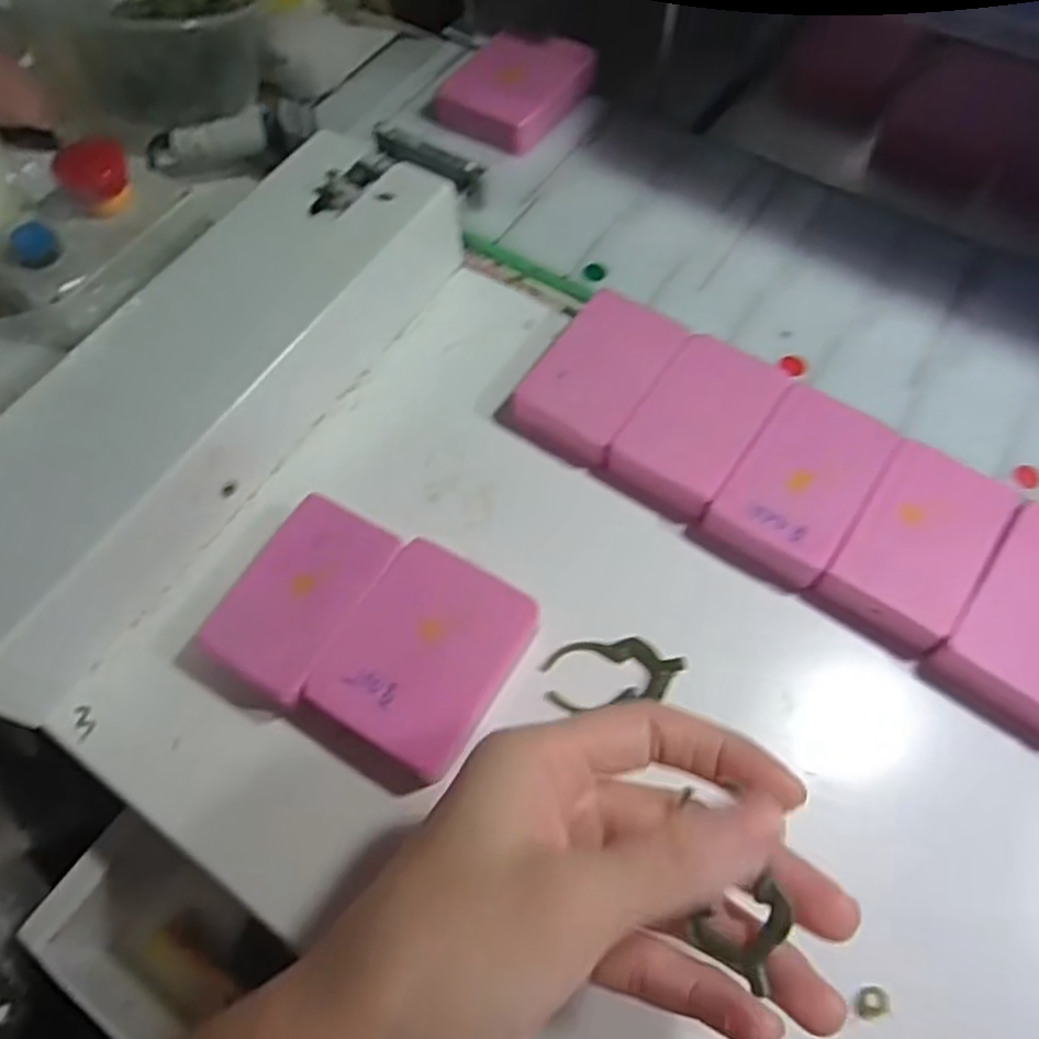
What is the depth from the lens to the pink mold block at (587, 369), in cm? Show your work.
Edge pixels: (642, 306), (545, 449)
Real span parallel to the image plane ≈ 7.0 cm
Span in the image = √((642 - 545)² + (449 - 306)²) = 173 px
Focal length ≈ 780 px
Depth = focal length × real span / span in the image = 780 × 7.0 / 173 = 31.6 cm
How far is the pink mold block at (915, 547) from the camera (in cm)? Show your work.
Edge pixels: (968, 468), (870, 632)
Real span parallel to the image plane ≈ 6.8 cm
Span in the image = √((968 - 870)² + (632 - 468)²) = 191 px
Depth = focal length × real span / span in the image = 780 × 6.8 / 191 = 27.8 cm
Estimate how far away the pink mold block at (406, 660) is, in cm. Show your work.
Edge pixels: (479, 567), (367, 742)
Real span parallel to the image plane ≈ 7.1 cm
Span in the image = √((479 - 367)² + (742 - 567)²) = 208 px
Depth = focal length × real span / span in the image = 780 × 7.1 / 208 = 26.6 cm
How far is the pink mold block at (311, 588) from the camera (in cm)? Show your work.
Edge pixels: (351, 512), (238, 678)
Real span parallel to the image plane ≈ 7.2 cm
Span in the image = √((351 - 238)² + (678 - 512)²) = 201 px
Depth = focal length × real span / span in the image = 780 × 7.2 / 201 = 27.9 cm
